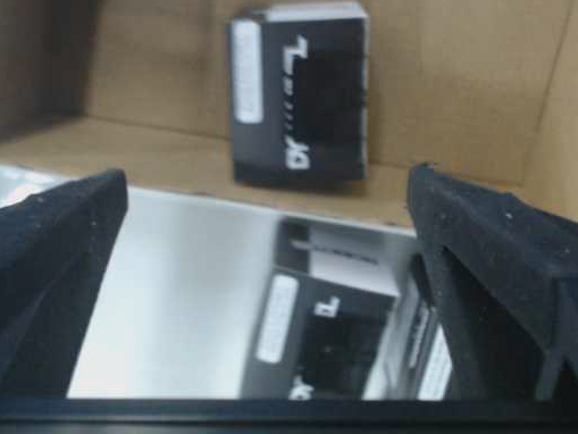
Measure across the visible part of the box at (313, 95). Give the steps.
Physical size ≈ 4.6 cm
Opposite edges: (229, 95), (367, 95)
Size in pixels = 367 - 229 = 138 px
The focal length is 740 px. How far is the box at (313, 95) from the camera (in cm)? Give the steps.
Distance = focal length * physical size / size in pixels = 740 * 4.6 / 138 = 24.7 cm
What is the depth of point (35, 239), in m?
0.108
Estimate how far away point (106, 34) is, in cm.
30.2
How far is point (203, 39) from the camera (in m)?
0.299
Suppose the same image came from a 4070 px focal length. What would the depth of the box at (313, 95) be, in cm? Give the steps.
Distance = focal length * physical size / size in pixels = 4070 * 4.6 / 138 = 135.7 cm
